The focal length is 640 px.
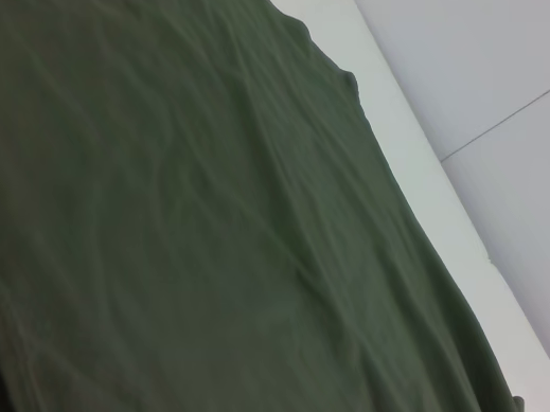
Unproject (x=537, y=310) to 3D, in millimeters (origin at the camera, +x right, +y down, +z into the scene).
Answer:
(349, 140, 859)

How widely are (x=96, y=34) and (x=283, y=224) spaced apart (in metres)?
0.136

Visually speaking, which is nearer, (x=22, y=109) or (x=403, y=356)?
(x=22, y=109)

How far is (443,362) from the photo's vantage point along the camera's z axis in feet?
1.415

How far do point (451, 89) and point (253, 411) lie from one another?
85.3cm

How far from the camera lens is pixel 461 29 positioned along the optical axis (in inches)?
40.23

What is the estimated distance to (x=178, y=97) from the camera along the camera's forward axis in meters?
0.346

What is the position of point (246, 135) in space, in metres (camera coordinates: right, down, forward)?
(-0.017, -0.043, 0.390)

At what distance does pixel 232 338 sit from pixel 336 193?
227 mm

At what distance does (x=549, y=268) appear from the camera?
0.864 metres

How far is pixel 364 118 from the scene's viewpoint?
2.196 ft

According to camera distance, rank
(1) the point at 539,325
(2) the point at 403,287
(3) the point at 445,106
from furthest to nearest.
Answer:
(3) the point at 445,106 > (1) the point at 539,325 > (2) the point at 403,287

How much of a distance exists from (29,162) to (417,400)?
0.258 meters

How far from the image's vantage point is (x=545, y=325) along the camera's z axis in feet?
2.787

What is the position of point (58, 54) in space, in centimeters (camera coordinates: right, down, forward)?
(-9.1, -6.4, 27.6)

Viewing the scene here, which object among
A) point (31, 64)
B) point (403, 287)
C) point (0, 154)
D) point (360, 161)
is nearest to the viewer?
point (0, 154)

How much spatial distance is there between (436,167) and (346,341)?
1.976 ft

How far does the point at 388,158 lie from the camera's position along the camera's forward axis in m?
0.684

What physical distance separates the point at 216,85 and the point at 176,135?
3.42 inches

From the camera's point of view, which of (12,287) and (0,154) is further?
(0,154)

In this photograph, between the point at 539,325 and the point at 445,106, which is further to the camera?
the point at 445,106

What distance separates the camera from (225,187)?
0.330 m

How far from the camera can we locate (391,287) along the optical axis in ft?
1.489
